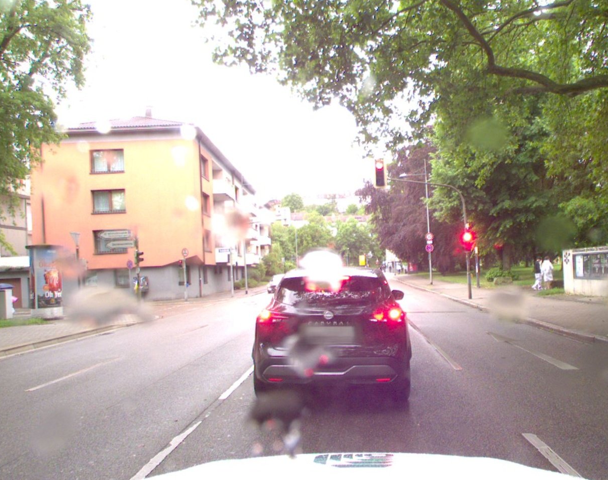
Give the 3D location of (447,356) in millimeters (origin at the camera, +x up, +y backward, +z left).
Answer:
(-2049, -8408, -2577)

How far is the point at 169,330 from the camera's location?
15096 millimetres

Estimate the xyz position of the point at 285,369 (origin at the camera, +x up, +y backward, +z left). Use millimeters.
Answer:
(-1383, -5201, 184)

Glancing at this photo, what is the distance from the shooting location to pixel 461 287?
102 ft

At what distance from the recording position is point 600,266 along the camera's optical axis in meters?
16.9

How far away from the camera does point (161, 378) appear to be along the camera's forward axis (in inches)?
295

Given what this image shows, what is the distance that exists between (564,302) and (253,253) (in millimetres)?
42316

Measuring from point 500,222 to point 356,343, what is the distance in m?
30.3

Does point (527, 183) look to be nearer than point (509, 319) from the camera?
No

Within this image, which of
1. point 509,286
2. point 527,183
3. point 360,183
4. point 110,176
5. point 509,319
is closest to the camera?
point 509,319

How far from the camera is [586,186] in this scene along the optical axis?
28553 millimetres

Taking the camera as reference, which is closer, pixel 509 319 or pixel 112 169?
pixel 509 319

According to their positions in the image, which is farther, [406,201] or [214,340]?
[406,201]

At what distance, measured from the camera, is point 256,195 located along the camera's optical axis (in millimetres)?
65191

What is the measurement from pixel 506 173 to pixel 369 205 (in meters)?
34.3

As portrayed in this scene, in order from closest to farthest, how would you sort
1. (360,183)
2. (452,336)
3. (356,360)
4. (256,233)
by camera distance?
(356,360) → (452,336) → (256,233) → (360,183)

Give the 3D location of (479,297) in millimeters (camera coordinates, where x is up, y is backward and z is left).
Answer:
(-2702, -22246, -8316)

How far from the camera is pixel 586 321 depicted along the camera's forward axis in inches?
450

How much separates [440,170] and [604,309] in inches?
757

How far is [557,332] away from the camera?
11052 millimetres

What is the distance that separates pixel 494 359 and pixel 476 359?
29cm

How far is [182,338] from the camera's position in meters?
12.4

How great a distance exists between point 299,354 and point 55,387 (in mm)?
4404
